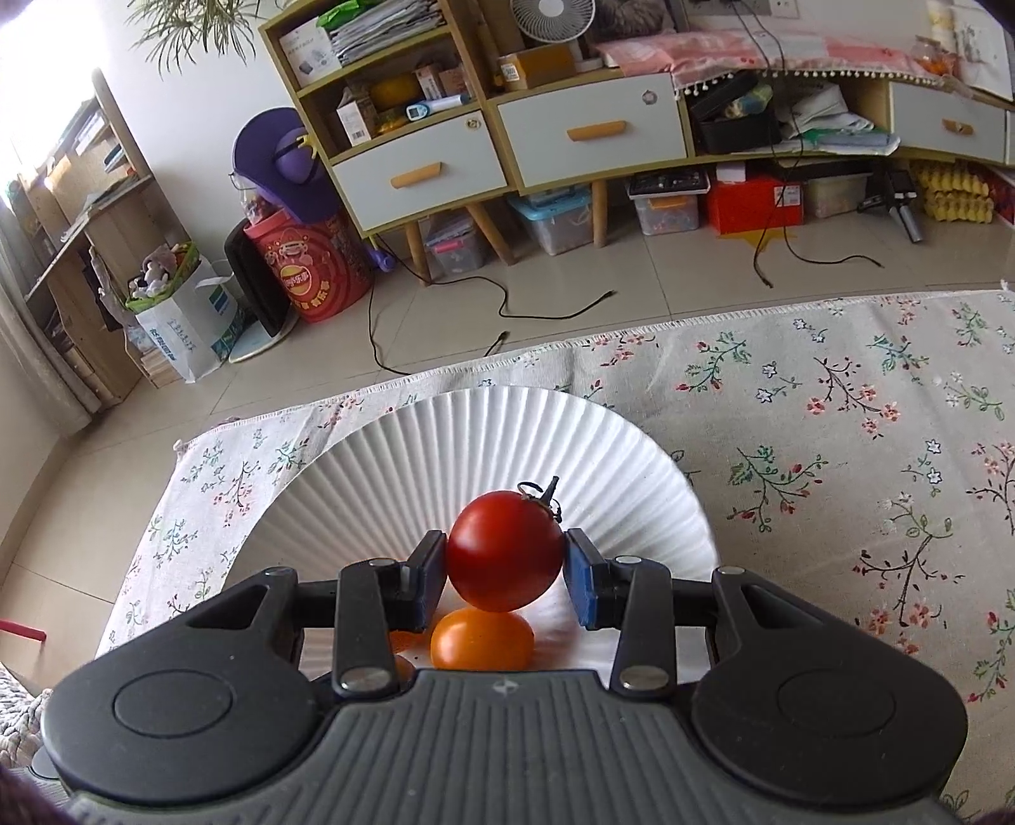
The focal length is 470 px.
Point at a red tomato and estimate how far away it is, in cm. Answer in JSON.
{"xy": [505, 542], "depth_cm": 12.1}
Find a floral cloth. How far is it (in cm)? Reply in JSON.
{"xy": [844, 439], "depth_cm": 18.4}
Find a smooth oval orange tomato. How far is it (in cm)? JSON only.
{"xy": [470, 640], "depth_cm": 14.8}
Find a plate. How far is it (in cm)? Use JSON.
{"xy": [399, 476], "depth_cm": 22.3}
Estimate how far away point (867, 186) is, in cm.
76.5
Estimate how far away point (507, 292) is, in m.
1.008
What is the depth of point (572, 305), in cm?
90.9
